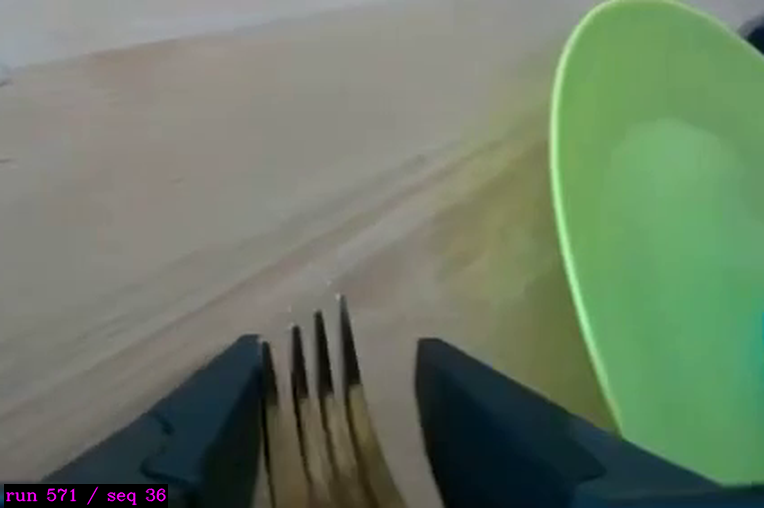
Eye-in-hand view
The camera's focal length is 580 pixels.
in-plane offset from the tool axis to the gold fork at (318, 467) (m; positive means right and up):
(-0.01, -0.01)
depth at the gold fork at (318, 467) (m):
0.10
